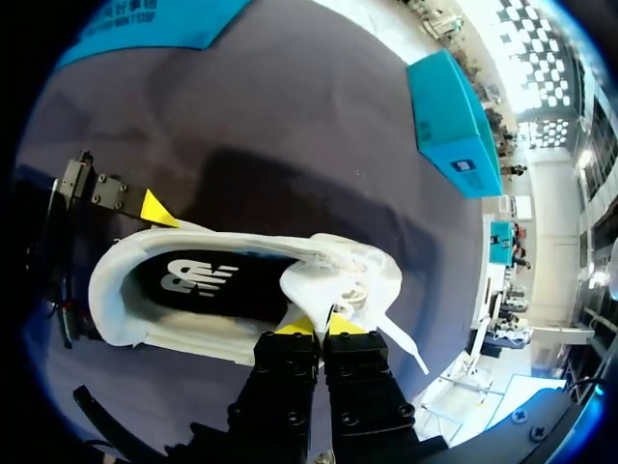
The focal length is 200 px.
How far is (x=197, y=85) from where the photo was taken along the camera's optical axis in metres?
0.141

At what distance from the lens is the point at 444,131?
12.05 inches

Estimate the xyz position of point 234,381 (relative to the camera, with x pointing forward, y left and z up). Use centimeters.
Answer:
(17.0, 9.9, -16.1)

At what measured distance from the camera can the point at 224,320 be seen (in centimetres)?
13.4

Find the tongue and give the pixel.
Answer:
[323,284]

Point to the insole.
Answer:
(208,284)

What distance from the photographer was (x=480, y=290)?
1034 millimetres

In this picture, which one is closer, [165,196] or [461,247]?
[165,196]

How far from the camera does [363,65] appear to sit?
0.281 meters

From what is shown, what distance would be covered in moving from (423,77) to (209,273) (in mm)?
570

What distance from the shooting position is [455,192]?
484 mm

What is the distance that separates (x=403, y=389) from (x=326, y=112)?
0.588 m

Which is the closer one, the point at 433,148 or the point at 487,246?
the point at 433,148

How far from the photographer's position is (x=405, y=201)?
1.077ft

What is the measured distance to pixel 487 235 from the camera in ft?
3.480

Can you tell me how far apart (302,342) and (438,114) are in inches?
17.91

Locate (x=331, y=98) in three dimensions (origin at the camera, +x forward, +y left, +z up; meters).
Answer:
(0.239, -0.013, 0.198)

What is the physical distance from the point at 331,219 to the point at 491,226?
1.407m
